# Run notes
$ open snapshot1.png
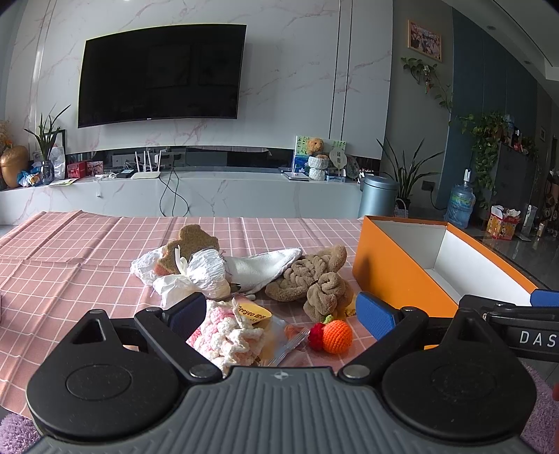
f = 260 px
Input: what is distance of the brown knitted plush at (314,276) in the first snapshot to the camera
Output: I'd say 36.1 centimetres.
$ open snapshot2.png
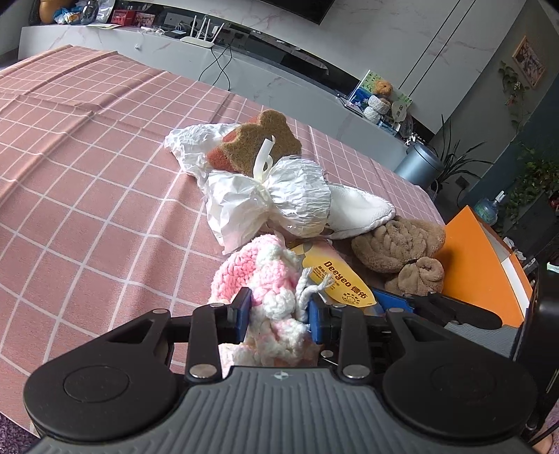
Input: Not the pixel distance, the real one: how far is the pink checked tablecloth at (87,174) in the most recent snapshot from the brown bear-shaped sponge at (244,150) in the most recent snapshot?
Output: I'd say 15.9 centimetres.
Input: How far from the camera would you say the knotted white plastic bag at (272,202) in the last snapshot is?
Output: Maybe 21.6 centimetres.
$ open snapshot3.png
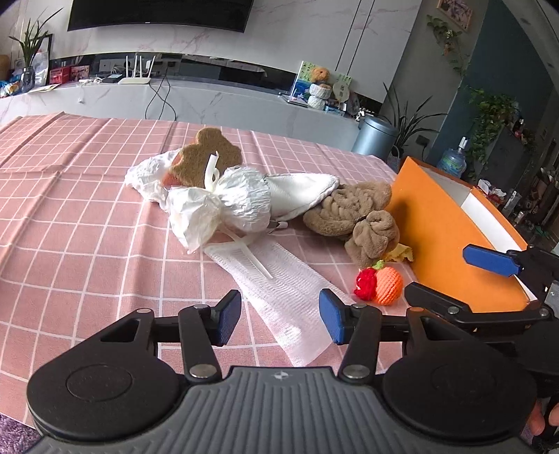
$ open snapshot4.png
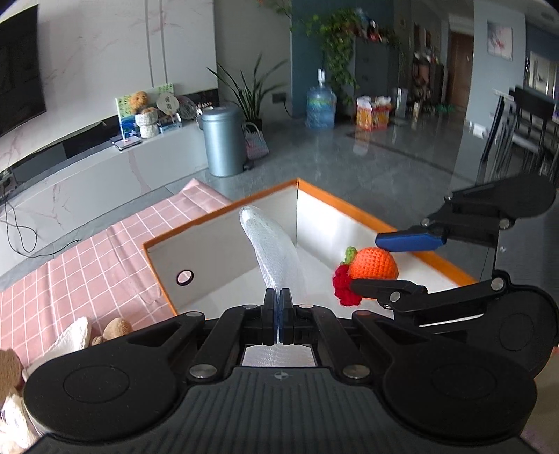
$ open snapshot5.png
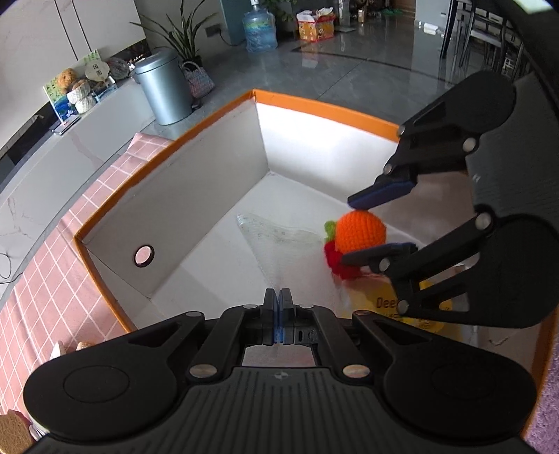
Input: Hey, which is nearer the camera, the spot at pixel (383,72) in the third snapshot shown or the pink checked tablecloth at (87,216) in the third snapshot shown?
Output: Pretty sure it's the pink checked tablecloth at (87,216) in the third snapshot shown.
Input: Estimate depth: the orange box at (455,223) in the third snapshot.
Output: It's 26.6 centimetres away.
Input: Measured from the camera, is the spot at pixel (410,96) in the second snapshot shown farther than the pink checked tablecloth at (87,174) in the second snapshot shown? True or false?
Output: true
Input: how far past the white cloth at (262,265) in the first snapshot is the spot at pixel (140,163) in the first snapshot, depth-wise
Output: Just about 112.1 centimetres.
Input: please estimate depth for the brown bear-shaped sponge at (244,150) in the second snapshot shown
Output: Estimated at 24.1 centimetres.
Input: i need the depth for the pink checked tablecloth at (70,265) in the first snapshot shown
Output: Estimated at 37.4 centimetres.
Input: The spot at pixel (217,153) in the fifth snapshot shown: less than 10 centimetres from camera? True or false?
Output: false
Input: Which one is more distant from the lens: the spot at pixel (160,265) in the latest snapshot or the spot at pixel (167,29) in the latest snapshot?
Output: My answer is the spot at pixel (167,29) in the latest snapshot.
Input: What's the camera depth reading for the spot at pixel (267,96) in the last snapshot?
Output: That's 22.5 centimetres.
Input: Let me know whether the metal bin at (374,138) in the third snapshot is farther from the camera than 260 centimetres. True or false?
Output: false
